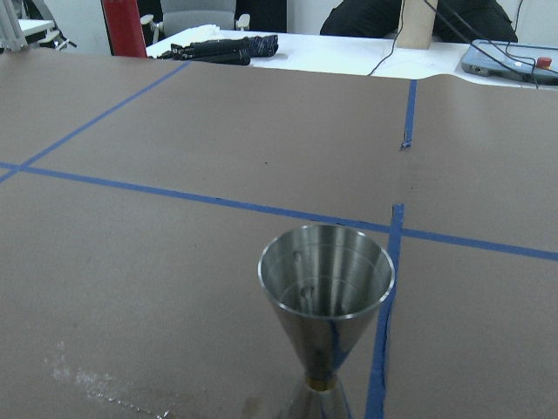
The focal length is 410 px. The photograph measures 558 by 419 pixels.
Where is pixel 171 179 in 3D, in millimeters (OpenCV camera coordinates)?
(-112, -34, 421)

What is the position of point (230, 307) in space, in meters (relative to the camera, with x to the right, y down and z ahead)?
(-0.034, 0.066, 0.280)

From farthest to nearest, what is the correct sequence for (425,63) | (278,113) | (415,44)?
1. (415,44)
2. (425,63)
3. (278,113)

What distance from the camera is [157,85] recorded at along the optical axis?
0.66 meters

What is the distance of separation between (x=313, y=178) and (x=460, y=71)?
30.74 inches

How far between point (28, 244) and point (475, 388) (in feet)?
1.14

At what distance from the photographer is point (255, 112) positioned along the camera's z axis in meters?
0.56

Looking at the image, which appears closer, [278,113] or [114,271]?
[114,271]

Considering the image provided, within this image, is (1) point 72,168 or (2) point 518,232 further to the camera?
(1) point 72,168

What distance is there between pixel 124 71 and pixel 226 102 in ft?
0.83

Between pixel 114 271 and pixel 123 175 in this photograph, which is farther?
pixel 123 175

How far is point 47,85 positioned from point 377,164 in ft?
1.85

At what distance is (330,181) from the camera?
411 mm

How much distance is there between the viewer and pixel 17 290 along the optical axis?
0.980 ft

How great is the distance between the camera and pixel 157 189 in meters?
0.40

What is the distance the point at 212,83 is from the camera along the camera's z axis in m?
0.66

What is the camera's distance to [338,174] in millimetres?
421

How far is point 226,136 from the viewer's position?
500 mm

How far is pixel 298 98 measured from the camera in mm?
597

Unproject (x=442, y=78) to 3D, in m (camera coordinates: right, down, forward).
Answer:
(0.255, -0.208, 0.634)

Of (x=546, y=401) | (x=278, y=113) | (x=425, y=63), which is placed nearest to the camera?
(x=546, y=401)

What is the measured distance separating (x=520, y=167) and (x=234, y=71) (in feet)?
1.57

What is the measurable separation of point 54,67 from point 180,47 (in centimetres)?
34.8
